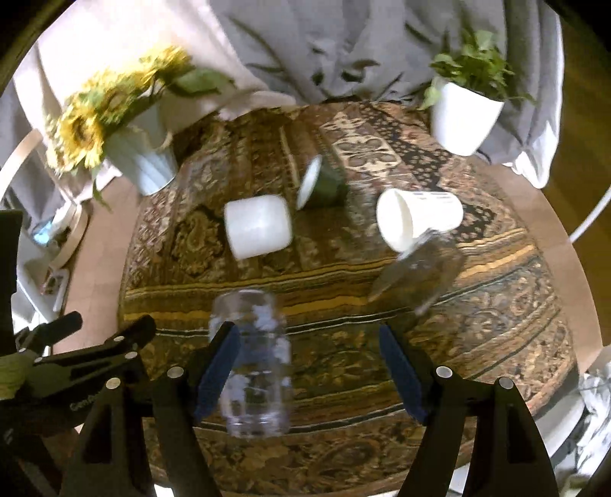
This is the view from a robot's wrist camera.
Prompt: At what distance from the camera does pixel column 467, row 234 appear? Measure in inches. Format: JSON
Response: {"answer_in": 10.8}

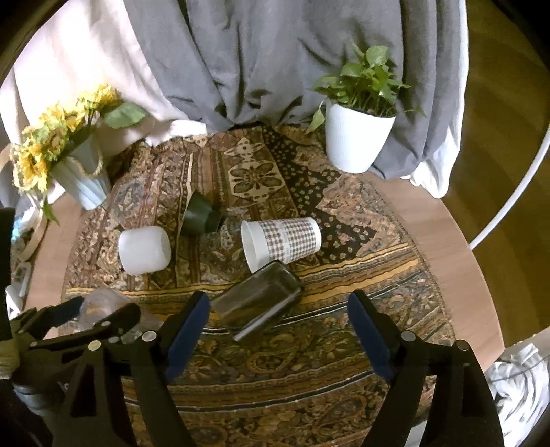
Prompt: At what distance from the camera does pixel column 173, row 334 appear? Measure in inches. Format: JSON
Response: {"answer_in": 2.9}

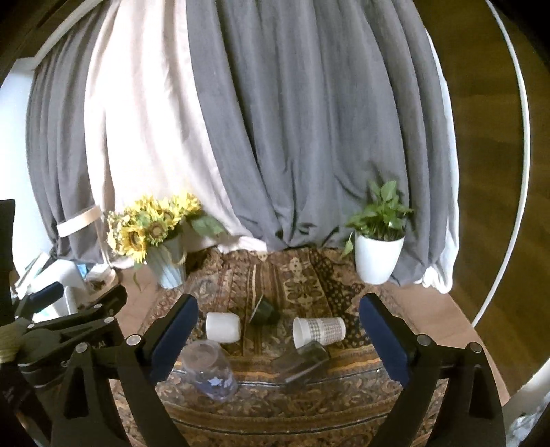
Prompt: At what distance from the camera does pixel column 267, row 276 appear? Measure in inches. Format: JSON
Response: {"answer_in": 24.5}

